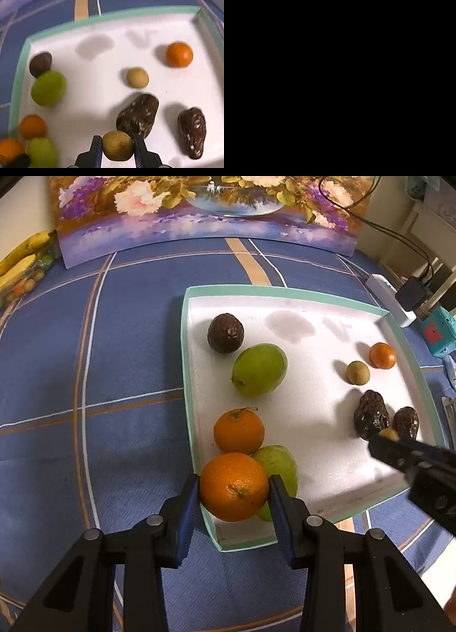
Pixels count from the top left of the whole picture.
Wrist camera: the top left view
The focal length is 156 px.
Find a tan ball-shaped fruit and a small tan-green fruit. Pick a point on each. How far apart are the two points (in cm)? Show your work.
Tan ball-shaped fruit: pixel (137, 77), depth ~ 17.0 cm
Small tan-green fruit: pixel (117, 147), depth ~ 11.2 cm
Gap across the image ~ 6.4 cm
Depth gap = 17.0 - 11.2 = 5.8 cm
Distance = sqrt(gap across the image**2 + depth gap**2) = sqrt(6.4**2 + 5.8**2) = 8.6 cm
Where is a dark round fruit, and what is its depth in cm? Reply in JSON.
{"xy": [41, 64], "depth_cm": 19.4}
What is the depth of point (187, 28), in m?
0.204
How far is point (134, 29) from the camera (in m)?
0.217
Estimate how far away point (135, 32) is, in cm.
21.5
